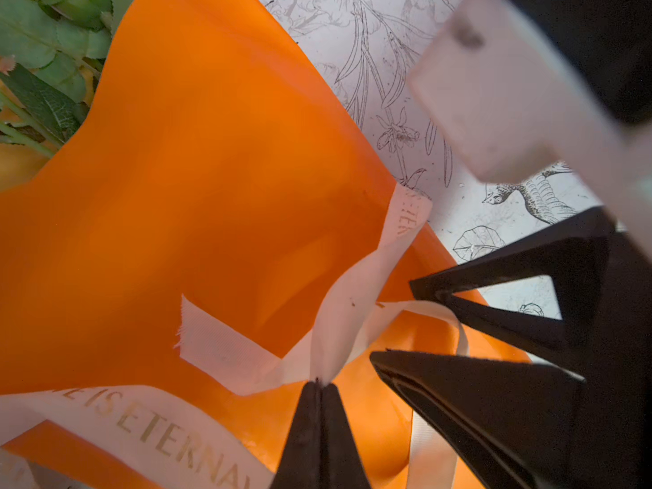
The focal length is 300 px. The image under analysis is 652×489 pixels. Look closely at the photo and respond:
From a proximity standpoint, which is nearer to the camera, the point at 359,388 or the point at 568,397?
the point at 568,397

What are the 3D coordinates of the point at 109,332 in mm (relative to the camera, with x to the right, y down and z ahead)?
(-106, 40, 146)

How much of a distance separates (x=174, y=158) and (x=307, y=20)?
0.604ft

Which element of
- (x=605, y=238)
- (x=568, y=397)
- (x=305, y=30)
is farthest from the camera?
(x=305, y=30)

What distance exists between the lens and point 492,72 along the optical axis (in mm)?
45

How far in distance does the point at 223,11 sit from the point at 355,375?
8.66 inches

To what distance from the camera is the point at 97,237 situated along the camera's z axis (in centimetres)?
15.0

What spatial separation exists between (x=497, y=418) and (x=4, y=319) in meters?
0.193

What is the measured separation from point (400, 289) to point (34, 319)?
18.0cm

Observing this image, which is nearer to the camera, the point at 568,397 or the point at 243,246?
the point at 568,397

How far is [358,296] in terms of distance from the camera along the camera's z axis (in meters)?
0.114

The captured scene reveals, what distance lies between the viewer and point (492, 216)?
0.249 meters

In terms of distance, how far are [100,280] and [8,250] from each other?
40mm

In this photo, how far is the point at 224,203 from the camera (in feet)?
0.550

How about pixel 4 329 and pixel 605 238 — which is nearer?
pixel 605 238

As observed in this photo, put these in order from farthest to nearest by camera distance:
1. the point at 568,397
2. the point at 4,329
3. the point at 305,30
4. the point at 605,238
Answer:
the point at 305,30 → the point at 4,329 → the point at 605,238 → the point at 568,397

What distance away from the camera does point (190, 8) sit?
172 mm

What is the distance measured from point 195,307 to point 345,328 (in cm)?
9.3

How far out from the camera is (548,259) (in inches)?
4.23

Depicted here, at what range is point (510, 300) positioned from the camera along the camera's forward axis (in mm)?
236

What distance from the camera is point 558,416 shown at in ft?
0.211

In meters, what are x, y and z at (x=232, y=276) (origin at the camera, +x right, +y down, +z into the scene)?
(-0.052, 0.016, 0.166)

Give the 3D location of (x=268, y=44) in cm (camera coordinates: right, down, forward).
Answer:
(-3.9, -12.6, 19.6)
